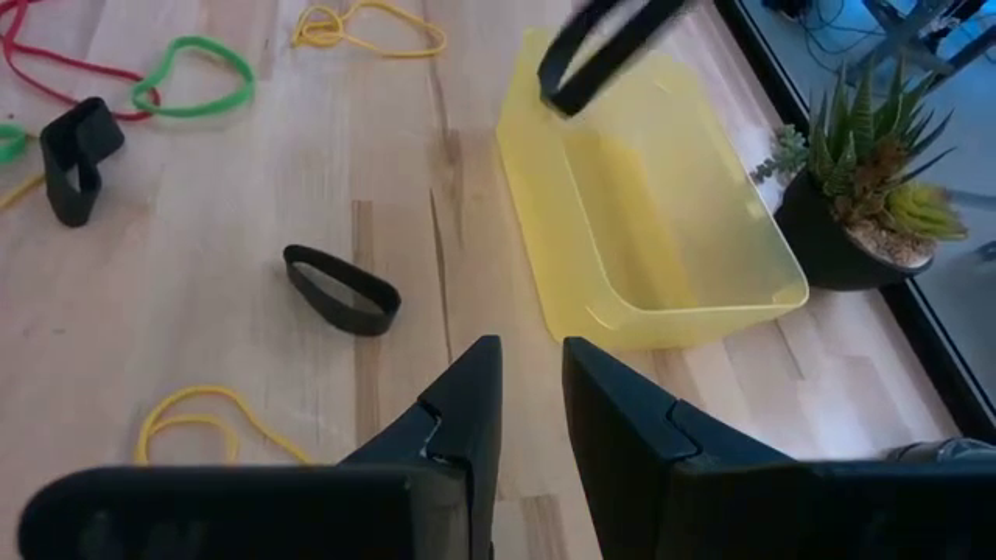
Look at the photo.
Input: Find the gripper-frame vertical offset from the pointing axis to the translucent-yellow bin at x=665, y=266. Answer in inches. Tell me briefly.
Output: You'd move 2.0 inches down.
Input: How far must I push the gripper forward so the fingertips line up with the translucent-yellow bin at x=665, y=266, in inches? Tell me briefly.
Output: Roughly 8.2 inches ahead of the tips.
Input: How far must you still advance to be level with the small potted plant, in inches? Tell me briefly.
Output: The small potted plant is 8.6 inches ahead.
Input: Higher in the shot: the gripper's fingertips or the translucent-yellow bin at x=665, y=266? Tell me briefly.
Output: In the shot, the translucent-yellow bin at x=665, y=266 appears higher than the gripper's fingertips.
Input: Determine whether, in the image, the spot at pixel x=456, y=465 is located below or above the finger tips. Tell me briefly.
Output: In the image, the spot at pixel x=456, y=465 is below the finger tips.
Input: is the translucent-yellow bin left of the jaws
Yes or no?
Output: no
